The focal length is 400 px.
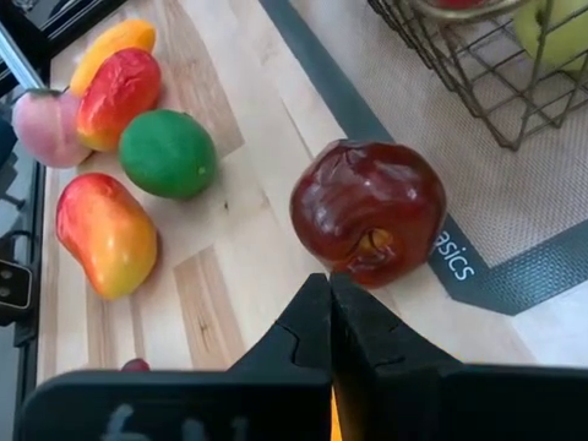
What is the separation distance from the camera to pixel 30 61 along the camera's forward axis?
1.941 ft

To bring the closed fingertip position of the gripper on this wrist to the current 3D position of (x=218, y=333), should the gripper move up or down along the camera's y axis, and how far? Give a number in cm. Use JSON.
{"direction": "down", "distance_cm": 5.3}

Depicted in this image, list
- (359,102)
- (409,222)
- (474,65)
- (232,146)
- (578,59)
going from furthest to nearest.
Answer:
(232,146) > (359,102) > (474,65) > (578,59) > (409,222)

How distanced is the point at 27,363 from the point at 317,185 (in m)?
0.293

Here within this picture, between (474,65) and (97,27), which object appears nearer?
(474,65)

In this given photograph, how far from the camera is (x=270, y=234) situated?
275 millimetres

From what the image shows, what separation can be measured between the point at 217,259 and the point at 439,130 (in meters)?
0.173

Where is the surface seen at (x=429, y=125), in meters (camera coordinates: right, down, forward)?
(0.088, -0.062, 0.262)

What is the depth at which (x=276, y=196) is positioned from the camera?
11.36 inches

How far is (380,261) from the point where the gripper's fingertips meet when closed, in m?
0.085

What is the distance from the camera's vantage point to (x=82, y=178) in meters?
0.309

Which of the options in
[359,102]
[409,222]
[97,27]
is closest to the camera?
[409,222]

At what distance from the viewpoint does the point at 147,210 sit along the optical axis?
34.1cm

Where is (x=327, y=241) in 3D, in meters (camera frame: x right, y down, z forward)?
(0.016, 0.010, 0.189)

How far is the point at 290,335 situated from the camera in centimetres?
7.0

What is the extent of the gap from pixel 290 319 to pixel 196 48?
429 millimetres

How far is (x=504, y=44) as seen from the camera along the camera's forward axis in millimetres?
268

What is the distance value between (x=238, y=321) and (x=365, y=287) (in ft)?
0.312

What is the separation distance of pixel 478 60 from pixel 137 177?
251 mm

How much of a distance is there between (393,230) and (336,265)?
0.033 meters

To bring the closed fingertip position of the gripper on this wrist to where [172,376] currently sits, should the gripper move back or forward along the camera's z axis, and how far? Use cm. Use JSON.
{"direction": "back", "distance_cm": 7.4}

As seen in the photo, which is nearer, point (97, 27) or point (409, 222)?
point (409, 222)

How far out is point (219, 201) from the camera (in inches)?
12.20

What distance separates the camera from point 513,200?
0.713ft

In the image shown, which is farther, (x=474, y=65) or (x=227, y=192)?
(x=227, y=192)

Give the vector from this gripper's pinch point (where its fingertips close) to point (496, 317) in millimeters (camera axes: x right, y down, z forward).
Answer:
(90, 27, 86)

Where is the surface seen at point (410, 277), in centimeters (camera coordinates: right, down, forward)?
(6.5, 3.2, 22.1)
